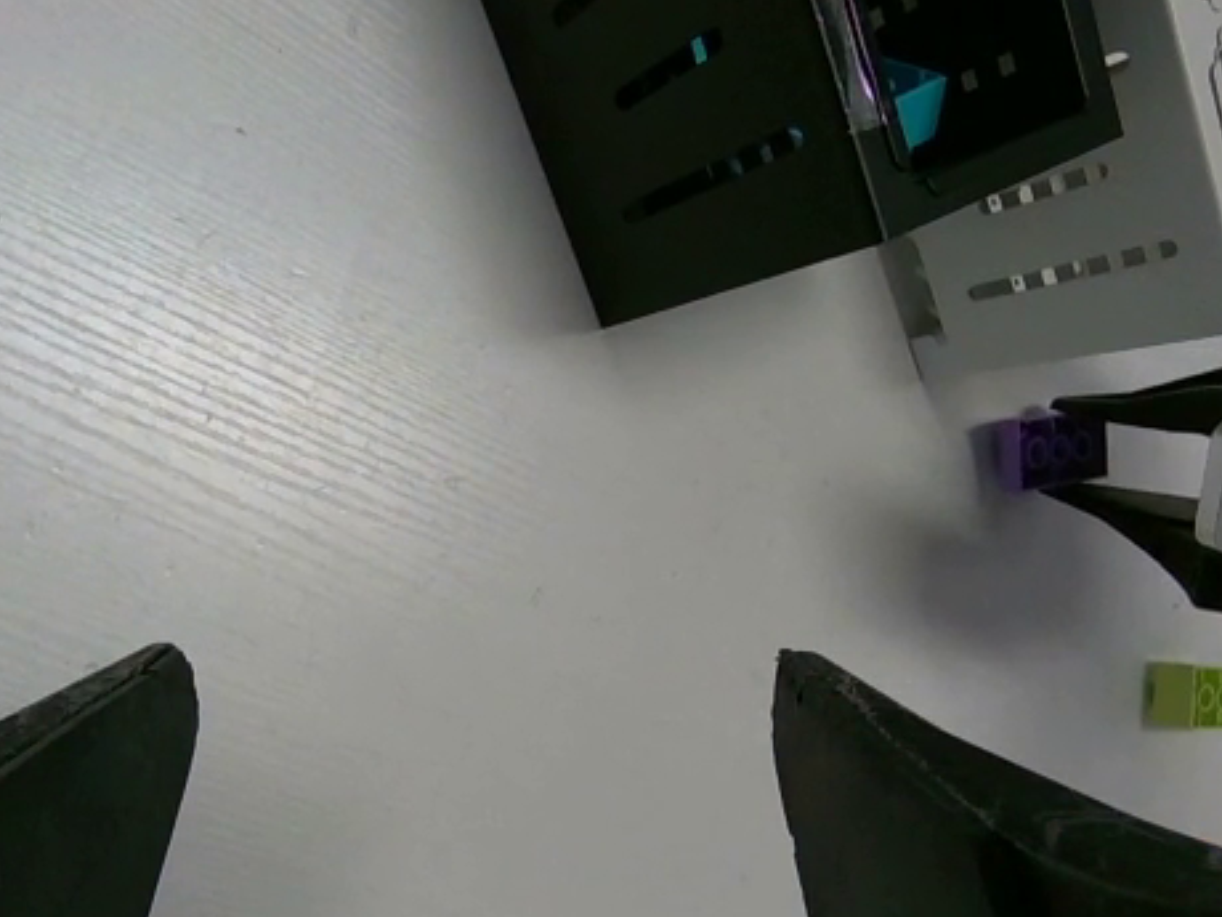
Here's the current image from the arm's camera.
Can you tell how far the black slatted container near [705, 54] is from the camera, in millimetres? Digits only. 275
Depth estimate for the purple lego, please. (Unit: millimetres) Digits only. 452
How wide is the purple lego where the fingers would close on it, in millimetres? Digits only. 33
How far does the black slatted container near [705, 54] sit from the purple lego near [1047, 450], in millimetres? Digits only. 268
